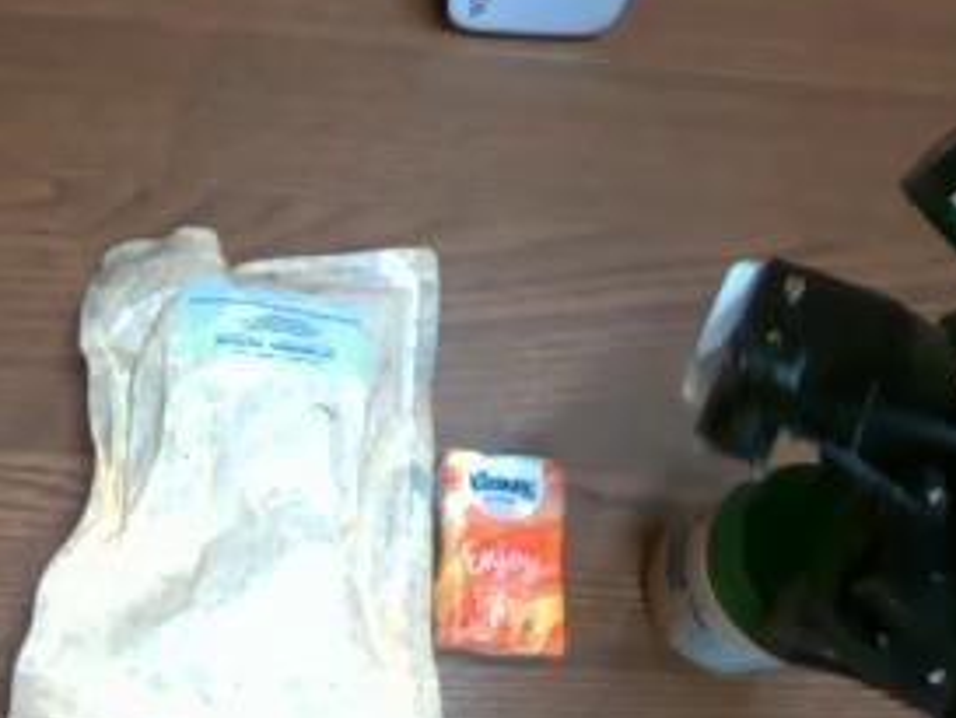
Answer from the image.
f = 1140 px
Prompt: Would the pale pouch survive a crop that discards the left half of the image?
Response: No

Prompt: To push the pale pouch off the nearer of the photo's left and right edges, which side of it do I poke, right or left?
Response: Right

